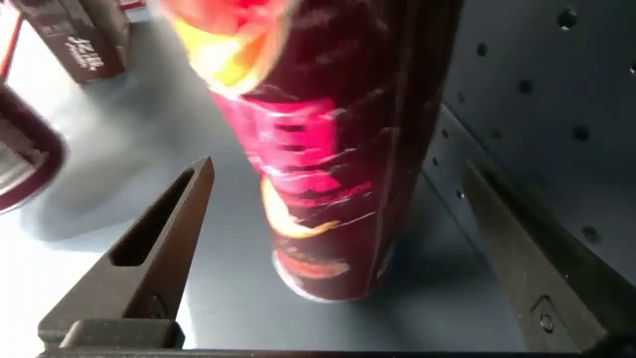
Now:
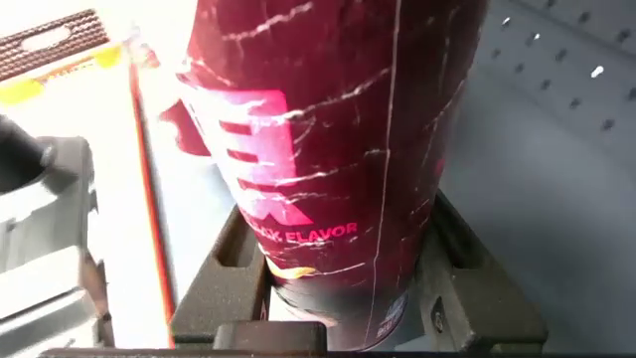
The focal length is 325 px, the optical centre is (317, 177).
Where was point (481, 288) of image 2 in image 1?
on the gripper
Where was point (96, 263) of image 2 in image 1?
out of view
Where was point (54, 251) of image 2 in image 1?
out of view
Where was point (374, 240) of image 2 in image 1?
on the gripper
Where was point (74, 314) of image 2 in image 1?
out of view
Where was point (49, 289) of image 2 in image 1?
out of view
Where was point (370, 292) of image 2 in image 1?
on the gripper
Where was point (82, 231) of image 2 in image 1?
out of view
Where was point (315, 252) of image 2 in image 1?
on the gripper
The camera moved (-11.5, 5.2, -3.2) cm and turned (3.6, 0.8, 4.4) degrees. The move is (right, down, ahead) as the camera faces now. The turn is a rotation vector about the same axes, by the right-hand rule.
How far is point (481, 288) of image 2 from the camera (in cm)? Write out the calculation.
In image 1: it moves with the camera, so can't triangulate
Depth by eye ≈ 7.6 cm
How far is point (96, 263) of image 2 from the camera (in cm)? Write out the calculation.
In image 1: out of view, so can't triangulate
Depth by eye ≈ 35.3 cm
